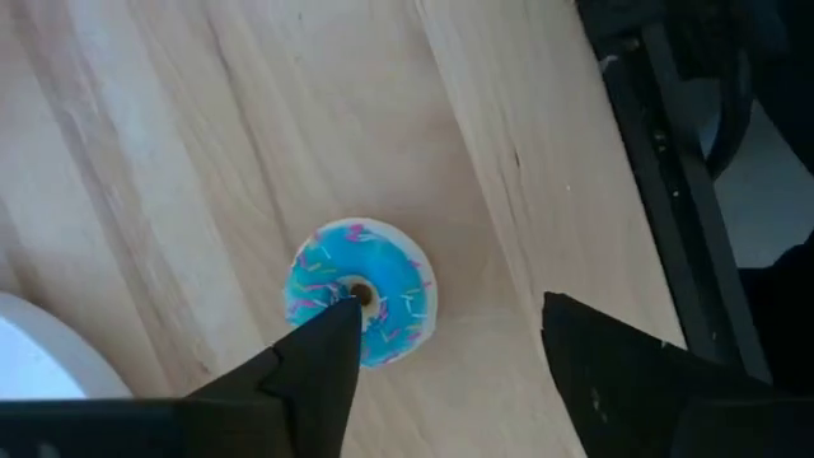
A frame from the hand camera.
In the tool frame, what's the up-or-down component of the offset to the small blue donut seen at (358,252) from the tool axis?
up: 0.9 centimetres
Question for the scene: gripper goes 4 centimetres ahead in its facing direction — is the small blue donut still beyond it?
nope
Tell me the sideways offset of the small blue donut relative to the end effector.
left: 2.5 centimetres
